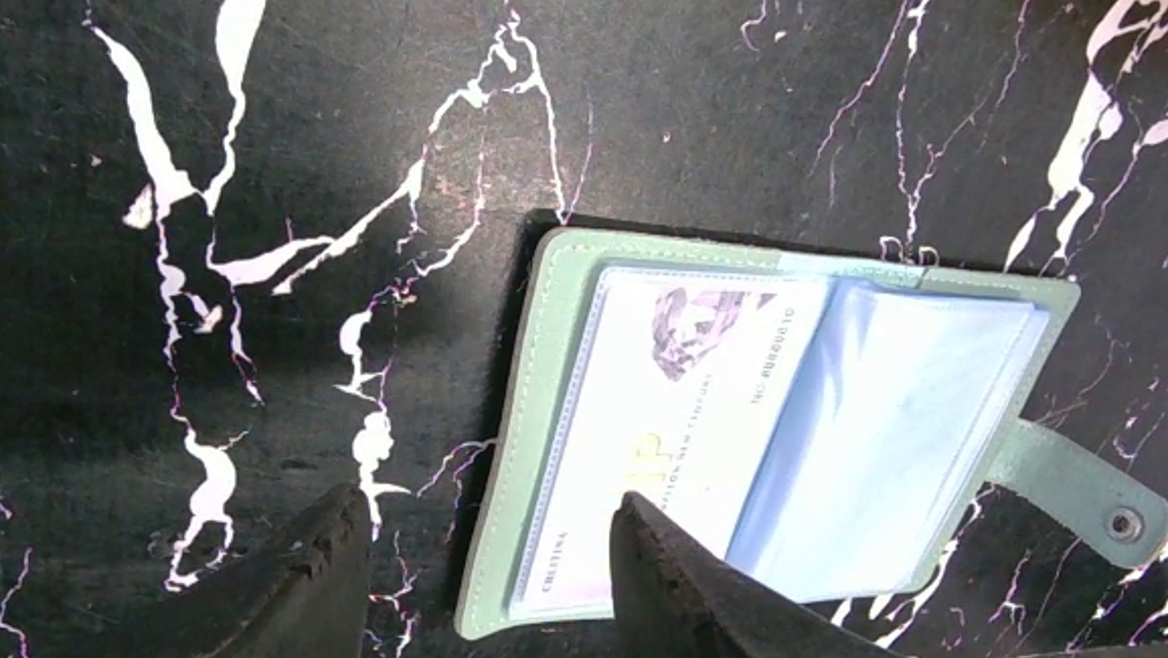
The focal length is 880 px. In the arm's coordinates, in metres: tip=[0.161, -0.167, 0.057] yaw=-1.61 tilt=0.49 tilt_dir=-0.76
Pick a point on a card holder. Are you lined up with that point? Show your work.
Card holder: at (1086, 492)
Going straight down, the gripper lands at: (420, 387)
Offset right in the image ≈ 0.180 m
Offset up in the image ≈ -0.052 m
Image right, in the arm's axes = (cos(yaw), sin(yaw)) = (cos(-1.61), sin(-1.61)) = (-0.039, -0.999)
Image up, in the arm's axes = (-sin(yaw), cos(yaw)) = (0.999, -0.039)
Move = offset right · image right + offset up · image up = 0.180 · (-0.039, -0.999) + (-0.052) · (0.999, -0.039) = (-0.059, -0.178) m
Goal = tip + move = (0.161, -0.167) + (-0.059, -0.178) = (0.102, -0.345) m
Distance to move = √((-0.059)² + (-0.178)²) = 0.188 m
Lined up (within 0.02 m)? 0.188 ≥ 0.02, so no
